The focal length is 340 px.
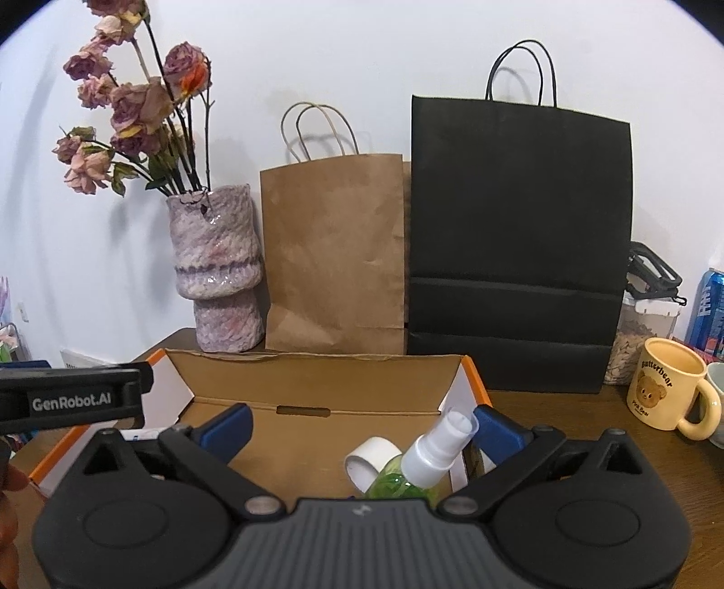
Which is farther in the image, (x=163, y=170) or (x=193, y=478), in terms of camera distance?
(x=163, y=170)

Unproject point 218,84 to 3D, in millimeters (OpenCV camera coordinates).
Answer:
(-240, -401, 410)

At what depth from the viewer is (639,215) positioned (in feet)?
1.14

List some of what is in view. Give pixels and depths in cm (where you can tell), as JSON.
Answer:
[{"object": "box", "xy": [317, 381], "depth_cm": 33.3}, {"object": "white nozzle", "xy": [435, 453]}, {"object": "black paper bag", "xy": [521, 245], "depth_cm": 31.7}, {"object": "seed jar", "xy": [643, 335], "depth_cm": 31.5}, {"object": "white tape roll", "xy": [369, 460], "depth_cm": 22.6}, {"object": "blue can", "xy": [711, 308]}]

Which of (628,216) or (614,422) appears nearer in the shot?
(628,216)

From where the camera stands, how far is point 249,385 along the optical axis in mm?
345

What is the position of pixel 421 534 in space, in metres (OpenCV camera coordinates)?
(0.010, 0.035, 0.049)

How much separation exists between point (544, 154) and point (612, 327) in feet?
0.68

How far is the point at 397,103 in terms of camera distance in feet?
1.24

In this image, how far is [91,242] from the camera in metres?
0.61

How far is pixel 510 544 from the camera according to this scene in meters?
0.04

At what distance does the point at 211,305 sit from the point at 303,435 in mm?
245

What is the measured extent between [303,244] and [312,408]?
0.21 metres

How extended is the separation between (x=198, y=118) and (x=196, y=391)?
0.43 meters

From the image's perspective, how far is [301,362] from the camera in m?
0.33

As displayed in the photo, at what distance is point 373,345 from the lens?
0.43 meters

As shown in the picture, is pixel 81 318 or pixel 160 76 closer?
pixel 160 76

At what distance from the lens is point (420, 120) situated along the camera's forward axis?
0.30m
